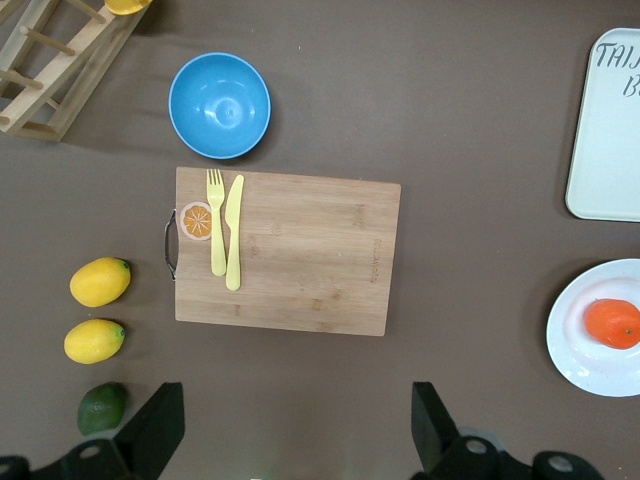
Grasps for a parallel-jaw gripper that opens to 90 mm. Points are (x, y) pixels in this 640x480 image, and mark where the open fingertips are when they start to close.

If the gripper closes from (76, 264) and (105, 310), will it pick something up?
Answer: Yes

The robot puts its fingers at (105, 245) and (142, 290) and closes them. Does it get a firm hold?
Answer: No

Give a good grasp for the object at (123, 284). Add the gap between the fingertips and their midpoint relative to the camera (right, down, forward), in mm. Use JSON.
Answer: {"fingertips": [[90, 255], [119, 305]], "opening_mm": 85, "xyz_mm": [-327, 55, 578]}

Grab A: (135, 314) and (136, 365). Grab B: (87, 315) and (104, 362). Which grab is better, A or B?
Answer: B

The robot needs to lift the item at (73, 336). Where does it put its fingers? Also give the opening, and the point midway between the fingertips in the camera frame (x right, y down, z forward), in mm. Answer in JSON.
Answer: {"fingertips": [[78, 316], [116, 360]], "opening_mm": 88, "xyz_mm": [-347, 146, 593]}

